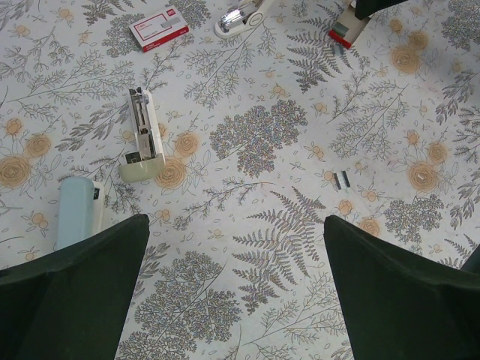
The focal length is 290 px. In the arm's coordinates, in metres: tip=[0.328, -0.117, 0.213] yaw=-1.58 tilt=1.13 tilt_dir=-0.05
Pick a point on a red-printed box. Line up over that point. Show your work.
Red-printed box: at (160, 28)
Where the gripper would land: (222, 242)
Offset right in the image ~ -0.085 m
Offset up in the image ~ 0.273 m
Image right, in the arm's axes = (cos(yaw), sin(yaw)) = (cos(-1.58), sin(-1.58)) = (-0.009, -1.000)
Image up, in the arm's axes = (-sin(yaw), cos(yaw)) = (1.000, -0.009)
Move = offset right * image right + offset up * image up = -0.085 * (-0.009, -1.000) + 0.273 * (1.000, -0.009) = (0.274, 0.083) m
Goal = tip + move = (0.328, -0.117) + (0.274, 0.083) = (0.602, -0.034) m
Length of the move = sqrt(0.274**2 + 0.083**2) = 0.286 m
Lined up already (within 0.02 m)? 0.286 >= 0.02, so no
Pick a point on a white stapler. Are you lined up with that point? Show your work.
White stapler: at (145, 164)
Where the gripper would land: (222, 242)
Offset right in the image ~ -0.078 m
Offset up in the image ~ 0.070 m
Image right, in the arm's axes = (cos(yaw), sin(yaw)) = (cos(-1.58), sin(-1.58)) = (-0.009, -1.000)
Image up, in the arm's axes = (-sin(yaw), cos(yaw)) = (1.000, -0.009)
Move = offset right * image right + offset up * image up = -0.078 * (-0.009, -1.000) + 0.070 * (1.000, -0.009) = (0.071, 0.077) m
Goal = tip + move = (0.328, -0.117) + (0.071, 0.077) = (0.399, -0.040) m
Length of the move = sqrt(0.071**2 + 0.077**2) = 0.105 m
Lined up (within 0.02 m)? 0.105 >= 0.02, so no
